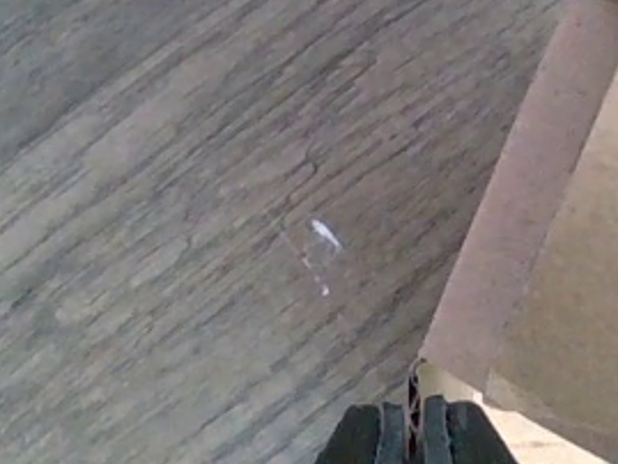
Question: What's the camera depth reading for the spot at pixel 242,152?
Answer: Roughly 286 mm.

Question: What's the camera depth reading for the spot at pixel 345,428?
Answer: Roughly 87 mm.

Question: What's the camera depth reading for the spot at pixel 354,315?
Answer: Roughly 285 mm.

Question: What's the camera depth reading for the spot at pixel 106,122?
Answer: Roughly 288 mm.

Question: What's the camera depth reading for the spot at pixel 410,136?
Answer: Roughly 282 mm.

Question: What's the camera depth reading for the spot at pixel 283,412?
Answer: Roughly 287 mm.

